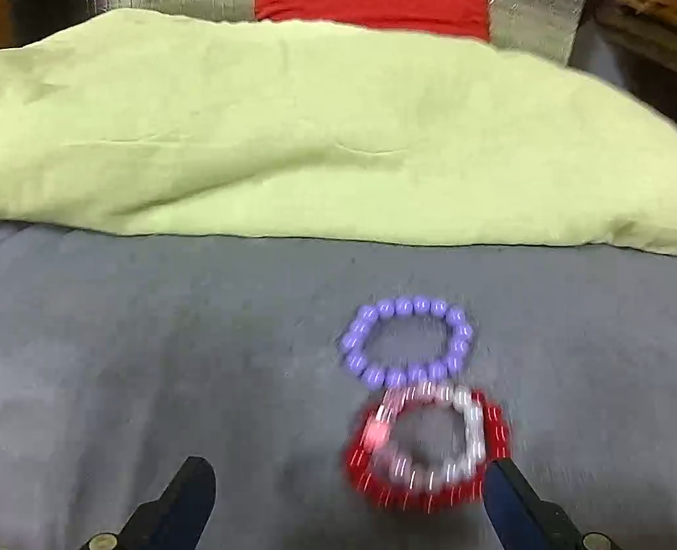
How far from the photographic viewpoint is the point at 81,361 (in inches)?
6.56

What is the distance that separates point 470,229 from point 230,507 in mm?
201

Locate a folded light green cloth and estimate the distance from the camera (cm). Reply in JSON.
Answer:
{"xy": [281, 131], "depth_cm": 22.0}

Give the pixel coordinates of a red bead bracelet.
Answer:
[428,492]

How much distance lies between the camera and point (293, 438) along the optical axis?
14.5 cm

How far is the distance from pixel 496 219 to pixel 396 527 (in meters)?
0.190

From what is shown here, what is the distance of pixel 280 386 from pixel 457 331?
0.082 metres

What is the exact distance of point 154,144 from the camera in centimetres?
20.5

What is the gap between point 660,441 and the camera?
143 millimetres

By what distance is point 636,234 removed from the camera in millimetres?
244

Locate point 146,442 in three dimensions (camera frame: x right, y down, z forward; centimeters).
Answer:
(-8.0, 6.5, 14.0)

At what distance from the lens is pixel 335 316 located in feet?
0.633

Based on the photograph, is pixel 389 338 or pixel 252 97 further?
pixel 252 97

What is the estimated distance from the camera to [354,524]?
0.120m

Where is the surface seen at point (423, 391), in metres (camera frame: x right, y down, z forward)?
(0.033, 0.045, 0.150)

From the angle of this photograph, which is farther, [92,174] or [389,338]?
[92,174]

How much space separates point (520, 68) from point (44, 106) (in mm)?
348

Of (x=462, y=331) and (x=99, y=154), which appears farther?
(x=99, y=154)

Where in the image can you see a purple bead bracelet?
[406, 343]

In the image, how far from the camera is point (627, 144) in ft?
0.790

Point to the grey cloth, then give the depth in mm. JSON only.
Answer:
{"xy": [86, 365], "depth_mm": 165}
